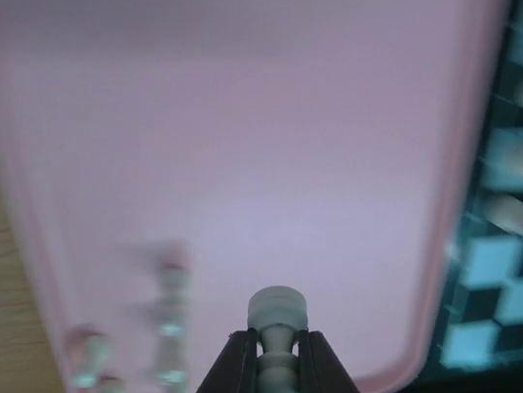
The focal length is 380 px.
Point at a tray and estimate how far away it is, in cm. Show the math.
Position in the image: (260, 126)
Endpoints: (9, 204), (459, 204)
Apparent span = 459 - 9 = 450 px
Real span: about 23.2 cm
Depth = focal length * real span / apparent span = 380 * 23.2 / 450 = 19.6 cm
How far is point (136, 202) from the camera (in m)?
0.190
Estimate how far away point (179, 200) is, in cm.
19.4
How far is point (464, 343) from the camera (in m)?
0.253
